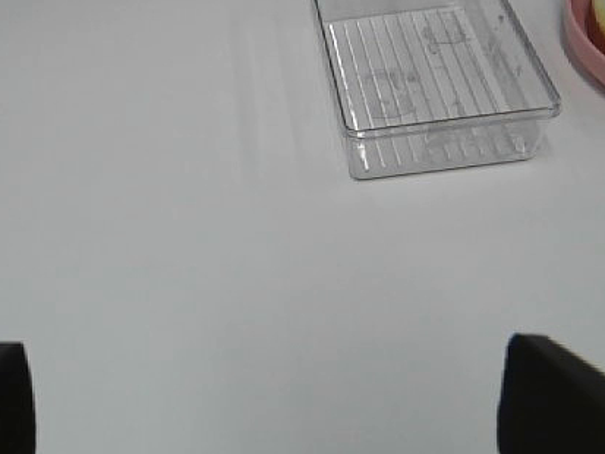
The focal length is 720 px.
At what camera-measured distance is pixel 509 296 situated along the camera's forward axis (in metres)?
0.420

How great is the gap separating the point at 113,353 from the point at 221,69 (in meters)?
0.248

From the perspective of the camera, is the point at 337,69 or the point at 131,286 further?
the point at 337,69

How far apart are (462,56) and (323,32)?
11.4cm

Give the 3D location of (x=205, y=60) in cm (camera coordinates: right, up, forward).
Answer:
(-7.6, 13.1, 56.1)

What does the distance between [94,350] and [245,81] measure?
0.239m

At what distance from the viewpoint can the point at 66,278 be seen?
0.436 m

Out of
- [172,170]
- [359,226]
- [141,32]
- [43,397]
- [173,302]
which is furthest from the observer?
[141,32]

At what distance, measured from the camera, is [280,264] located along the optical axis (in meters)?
0.438

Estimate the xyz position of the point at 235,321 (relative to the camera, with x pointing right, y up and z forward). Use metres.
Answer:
(-0.039, -0.054, 0.414)

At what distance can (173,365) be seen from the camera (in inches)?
15.68

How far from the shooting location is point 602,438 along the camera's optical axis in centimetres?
9.3

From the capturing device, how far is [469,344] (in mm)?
401

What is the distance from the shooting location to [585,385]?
0.332 feet

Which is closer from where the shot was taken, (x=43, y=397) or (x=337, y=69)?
(x=43, y=397)

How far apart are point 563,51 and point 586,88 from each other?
0.137 ft

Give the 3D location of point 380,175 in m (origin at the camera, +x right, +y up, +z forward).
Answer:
(0.051, 0.034, 0.479)

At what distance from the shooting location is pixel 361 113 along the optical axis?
0.518 meters

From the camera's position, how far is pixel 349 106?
0.522m

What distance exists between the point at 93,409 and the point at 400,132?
238 millimetres

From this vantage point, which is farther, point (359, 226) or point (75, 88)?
point (75, 88)

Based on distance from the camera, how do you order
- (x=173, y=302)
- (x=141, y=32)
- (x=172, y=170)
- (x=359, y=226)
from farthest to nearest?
(x=141, y=32) > (x=172, y=170) > (x=359, y=226) > (x=173, y=302)

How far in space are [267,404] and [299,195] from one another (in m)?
0.146
